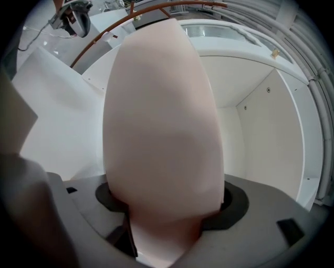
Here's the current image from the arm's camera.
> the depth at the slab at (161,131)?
approx. 69 millimetres
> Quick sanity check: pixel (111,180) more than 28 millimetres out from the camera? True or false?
true
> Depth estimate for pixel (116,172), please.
approx. 66 millimetres
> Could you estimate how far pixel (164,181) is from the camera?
approx. 65 millimetres
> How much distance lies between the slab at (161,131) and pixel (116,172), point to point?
approx. 61 millimetres
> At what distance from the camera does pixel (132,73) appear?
approx. 72 millimetres
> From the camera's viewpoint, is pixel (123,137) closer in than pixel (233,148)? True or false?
true
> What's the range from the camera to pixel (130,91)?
approx. 71 millimetres
